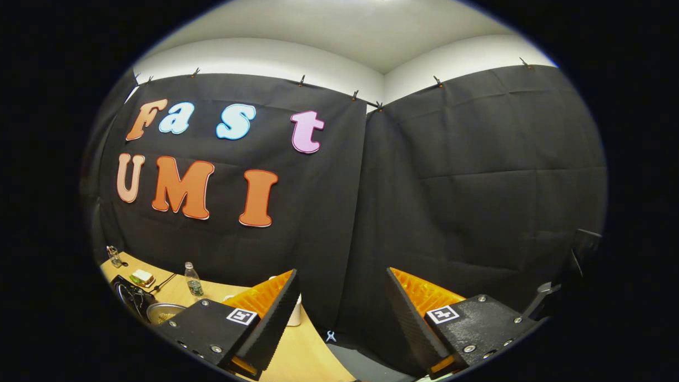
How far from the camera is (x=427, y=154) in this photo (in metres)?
0.72

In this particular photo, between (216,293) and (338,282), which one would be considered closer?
(216,293)

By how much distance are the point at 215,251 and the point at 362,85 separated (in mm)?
2399

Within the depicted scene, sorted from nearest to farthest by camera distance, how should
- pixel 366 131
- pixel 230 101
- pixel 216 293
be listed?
pixel 216 293, pixel 230 101, pixel 366 131

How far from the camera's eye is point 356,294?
0.88 m

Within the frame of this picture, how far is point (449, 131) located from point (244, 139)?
964 millimetres

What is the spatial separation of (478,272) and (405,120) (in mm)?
904

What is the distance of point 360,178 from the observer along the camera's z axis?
3.349ft

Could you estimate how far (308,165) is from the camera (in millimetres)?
910

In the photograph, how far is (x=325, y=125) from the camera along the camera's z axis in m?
0.95

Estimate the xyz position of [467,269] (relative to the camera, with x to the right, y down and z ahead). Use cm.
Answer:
(45.9, 31.5, 45.2)

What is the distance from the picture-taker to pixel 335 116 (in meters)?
0.99

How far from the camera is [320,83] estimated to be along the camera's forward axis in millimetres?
1695

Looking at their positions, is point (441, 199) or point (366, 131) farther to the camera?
point (366, 131)

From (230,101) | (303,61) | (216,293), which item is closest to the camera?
(216,293)

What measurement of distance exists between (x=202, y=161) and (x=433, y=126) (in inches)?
44.46

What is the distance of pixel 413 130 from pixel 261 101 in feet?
2.79

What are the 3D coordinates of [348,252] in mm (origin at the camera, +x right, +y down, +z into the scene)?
(50, 397, 956)

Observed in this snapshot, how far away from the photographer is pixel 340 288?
92.1cm

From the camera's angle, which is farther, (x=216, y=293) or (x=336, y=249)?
(x=336, y=249)

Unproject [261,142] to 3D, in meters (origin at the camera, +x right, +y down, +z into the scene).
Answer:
(-0.389, -0.273, 0.798)

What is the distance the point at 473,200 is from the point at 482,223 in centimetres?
10.0

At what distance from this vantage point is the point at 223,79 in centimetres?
70.2
